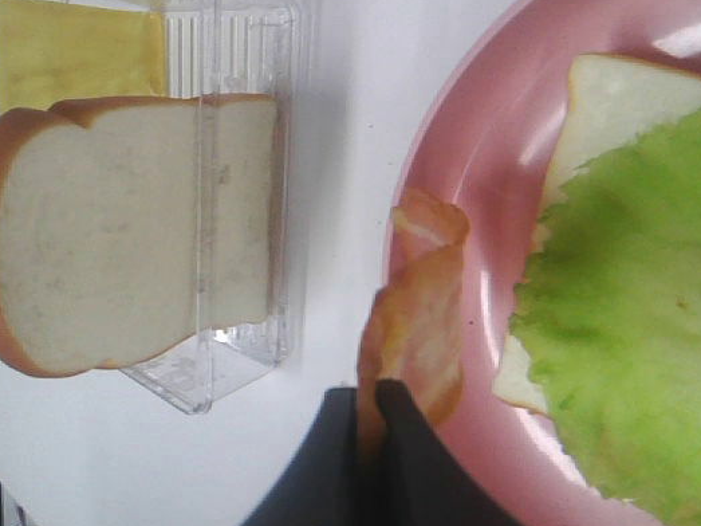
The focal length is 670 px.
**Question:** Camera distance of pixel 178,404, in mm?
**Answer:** 304mm.

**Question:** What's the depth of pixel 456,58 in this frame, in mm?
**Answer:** Roughly 242mm.

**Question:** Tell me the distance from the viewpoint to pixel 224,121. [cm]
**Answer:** I'd estimate 27.7cm.

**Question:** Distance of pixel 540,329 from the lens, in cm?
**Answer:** About 19.7cm.

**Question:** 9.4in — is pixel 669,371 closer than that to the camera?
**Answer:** yep

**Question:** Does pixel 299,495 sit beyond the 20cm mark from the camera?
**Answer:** nope

